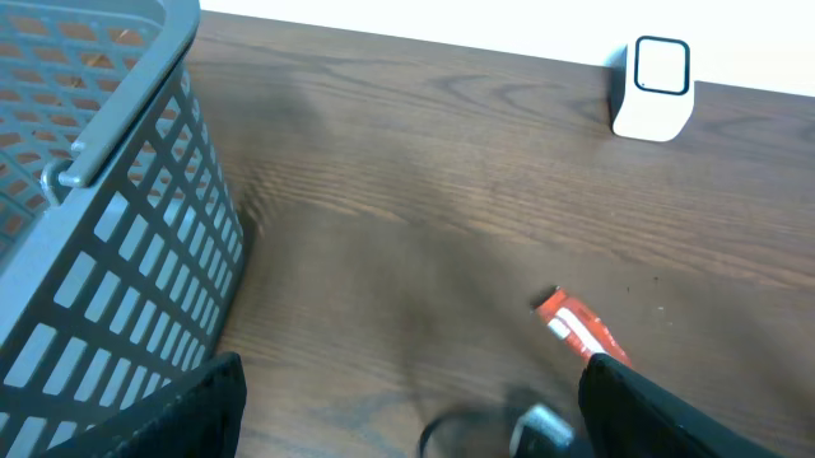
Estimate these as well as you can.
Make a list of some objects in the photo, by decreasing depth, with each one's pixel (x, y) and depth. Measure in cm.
1. red and white packet: [567, 317]; 43.2 cm
2. gray plastic basket: [121, 235]; 22.3 cm

